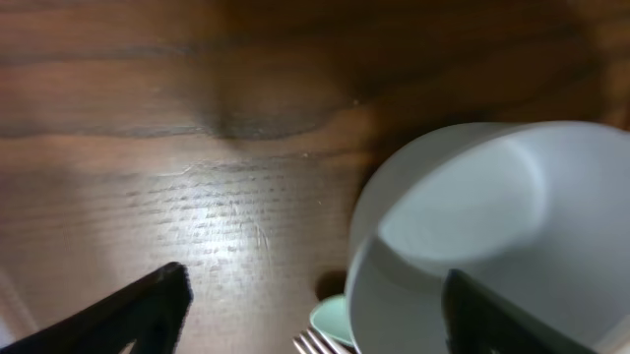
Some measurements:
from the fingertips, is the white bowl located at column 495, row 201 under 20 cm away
Yes
